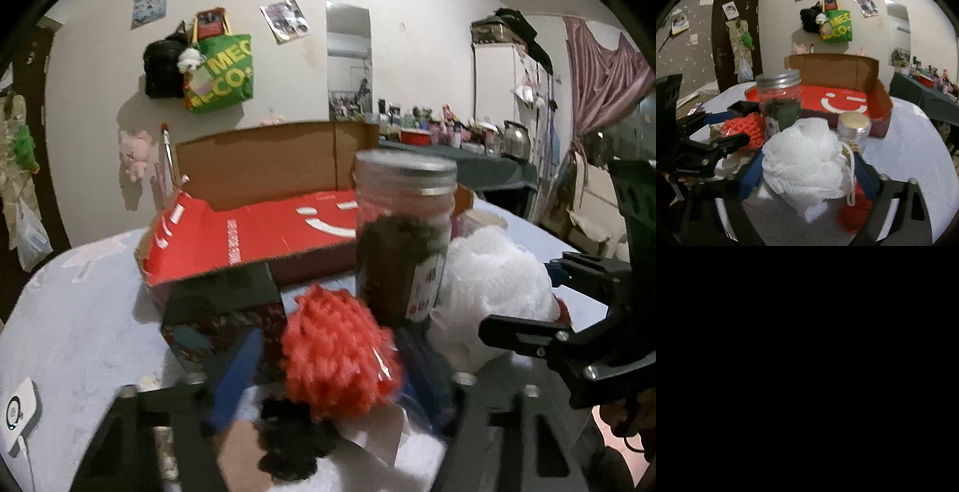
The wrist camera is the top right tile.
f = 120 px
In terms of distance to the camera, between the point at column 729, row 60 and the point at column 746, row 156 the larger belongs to the point at column 729, row 60.
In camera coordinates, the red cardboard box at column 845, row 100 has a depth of 13.3 inches.
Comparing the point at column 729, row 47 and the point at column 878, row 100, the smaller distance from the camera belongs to the point at column 878, row 100.
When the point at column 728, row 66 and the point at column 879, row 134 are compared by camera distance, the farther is the point at column 728, row 66.
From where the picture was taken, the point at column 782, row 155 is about 3.6 inches away.
